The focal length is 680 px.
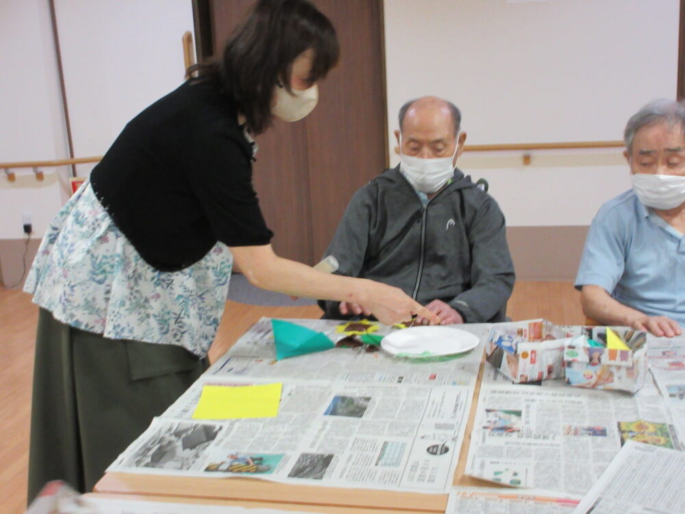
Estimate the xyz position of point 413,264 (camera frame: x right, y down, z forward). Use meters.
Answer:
(0.21, 0.02, 2.07)

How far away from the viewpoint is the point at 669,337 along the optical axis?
154 centimetres

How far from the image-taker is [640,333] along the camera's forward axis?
4.55ft

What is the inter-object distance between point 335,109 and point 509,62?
3.67ft

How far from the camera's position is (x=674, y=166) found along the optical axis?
6.00 feet

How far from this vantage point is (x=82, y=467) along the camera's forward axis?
1566 mm

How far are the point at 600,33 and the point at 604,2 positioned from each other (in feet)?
0.56

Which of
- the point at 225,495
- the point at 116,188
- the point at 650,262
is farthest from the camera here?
the point at 650,262

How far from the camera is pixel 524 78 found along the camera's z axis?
4.07 meters

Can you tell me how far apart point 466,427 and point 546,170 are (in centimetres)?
329

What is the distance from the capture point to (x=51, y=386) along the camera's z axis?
155 centimetres

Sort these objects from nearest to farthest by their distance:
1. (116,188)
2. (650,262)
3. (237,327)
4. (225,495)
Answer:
(225,495), (116,188), (650,262), (237,327)

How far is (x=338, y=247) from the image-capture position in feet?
6.80

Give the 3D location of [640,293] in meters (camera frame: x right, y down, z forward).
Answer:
(0.83, 0.10, 1.90)

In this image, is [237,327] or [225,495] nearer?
[225,495]

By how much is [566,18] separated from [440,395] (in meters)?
3.32

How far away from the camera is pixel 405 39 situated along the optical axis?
4.13 metres

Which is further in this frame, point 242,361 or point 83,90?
point 83,90

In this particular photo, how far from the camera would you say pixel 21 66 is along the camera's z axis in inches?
177

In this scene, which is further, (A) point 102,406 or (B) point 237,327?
(B) point 237,327

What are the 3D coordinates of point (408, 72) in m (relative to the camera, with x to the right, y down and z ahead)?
(0.40, -1.12, 4.17)

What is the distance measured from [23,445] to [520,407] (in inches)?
78.3

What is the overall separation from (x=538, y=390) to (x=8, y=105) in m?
4.37
